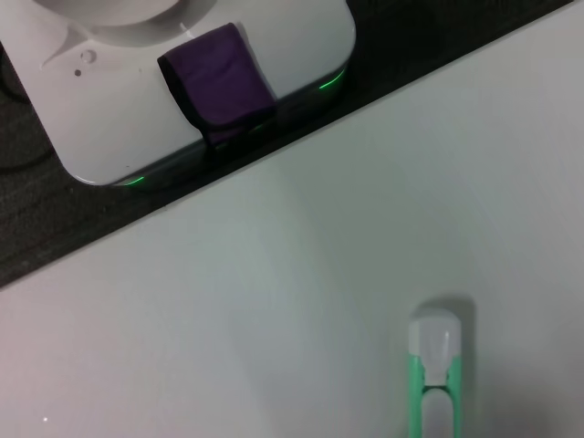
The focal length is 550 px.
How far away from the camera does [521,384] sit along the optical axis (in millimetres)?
181

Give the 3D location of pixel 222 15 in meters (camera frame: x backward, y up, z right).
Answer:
(-0.732, 0.271, -0.083)

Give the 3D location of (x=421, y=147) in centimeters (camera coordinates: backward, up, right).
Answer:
(-17.8, 2.4, 4.3)

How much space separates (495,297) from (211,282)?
9.2cm

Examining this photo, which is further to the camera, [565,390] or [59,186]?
[59,186]

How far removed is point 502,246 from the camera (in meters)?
0.18

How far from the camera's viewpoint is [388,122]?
0.584 feet

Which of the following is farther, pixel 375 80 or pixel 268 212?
pixel 375 80

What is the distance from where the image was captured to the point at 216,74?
2.344ft

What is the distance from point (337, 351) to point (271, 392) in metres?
0.03

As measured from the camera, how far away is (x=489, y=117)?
0.18 meters

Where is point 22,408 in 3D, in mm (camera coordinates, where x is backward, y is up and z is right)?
(-188, -63, -88)

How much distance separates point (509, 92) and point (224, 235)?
101 mm

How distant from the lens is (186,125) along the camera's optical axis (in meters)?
0.73

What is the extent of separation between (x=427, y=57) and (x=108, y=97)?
593 mm

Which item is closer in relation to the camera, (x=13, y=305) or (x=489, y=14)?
(x=13, y=305)

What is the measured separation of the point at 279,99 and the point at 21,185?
637mm

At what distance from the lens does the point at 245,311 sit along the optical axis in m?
0.18

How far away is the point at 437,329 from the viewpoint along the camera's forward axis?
6.66 inches

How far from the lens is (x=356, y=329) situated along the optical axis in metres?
0.18

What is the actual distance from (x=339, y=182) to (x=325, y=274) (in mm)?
30
